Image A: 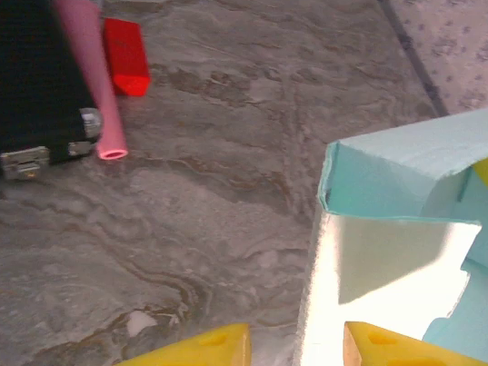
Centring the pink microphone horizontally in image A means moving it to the right.
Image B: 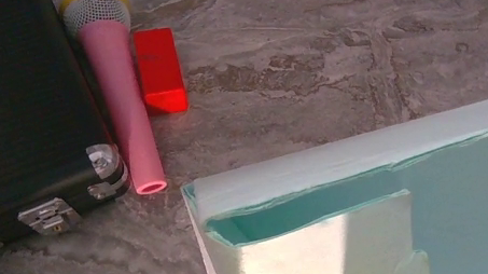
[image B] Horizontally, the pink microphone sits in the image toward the left.
